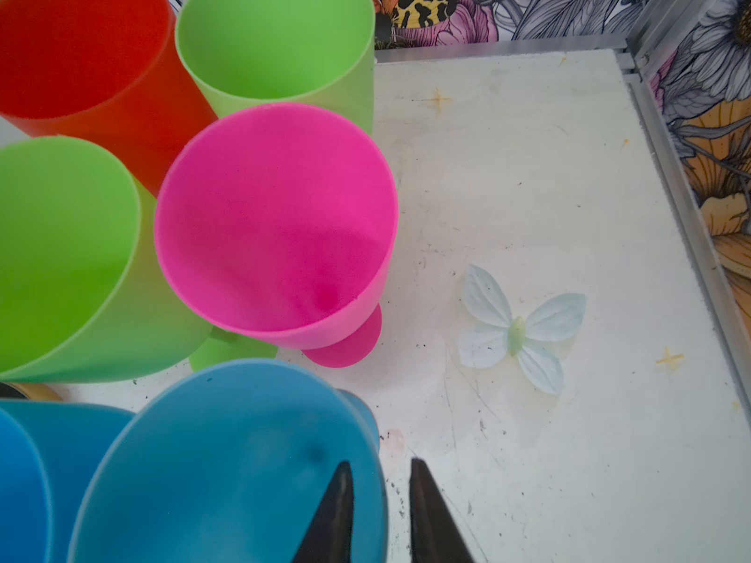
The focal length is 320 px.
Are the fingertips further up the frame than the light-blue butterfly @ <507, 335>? no
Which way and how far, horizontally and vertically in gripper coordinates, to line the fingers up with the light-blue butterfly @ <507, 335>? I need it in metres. 0.108 metres to the right / 0.057 metres down
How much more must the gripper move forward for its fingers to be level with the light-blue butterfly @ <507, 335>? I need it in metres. about 0.159 metres
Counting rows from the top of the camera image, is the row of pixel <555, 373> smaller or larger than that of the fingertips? smaller
